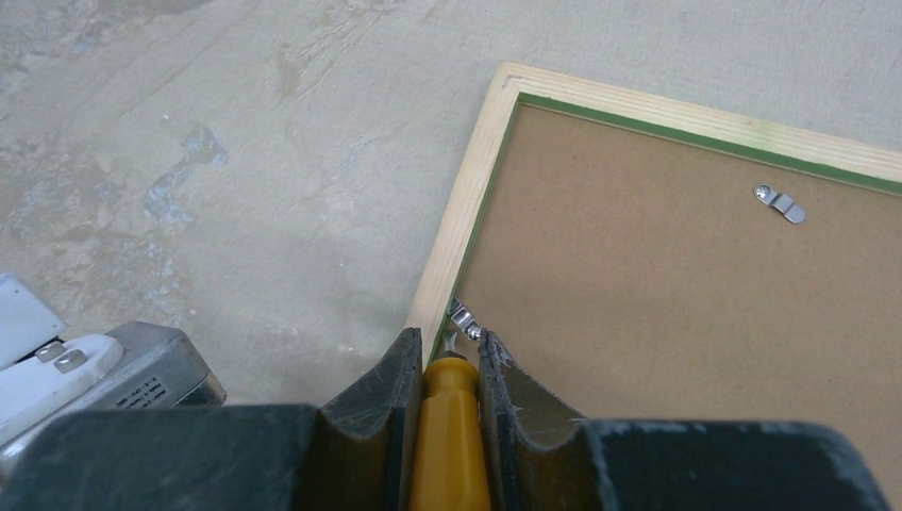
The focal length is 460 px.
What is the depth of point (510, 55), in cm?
24.6
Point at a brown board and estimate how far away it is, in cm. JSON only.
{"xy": [684, 308], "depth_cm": 20.1}
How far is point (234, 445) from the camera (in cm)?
3.2
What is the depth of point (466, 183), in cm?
22.6
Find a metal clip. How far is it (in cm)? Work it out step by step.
Location: (774, 199)
Endpoints: (757, 186), (803, 218)
Size in pixels = √((803 − 757)² + (218 − 186)²) = 56 px
Actual size ≈ 2.4 cm
Depth = focal length × actual size ÷ size in pixels = 460 × 2.4 ÷ 56 = 19.7 cm
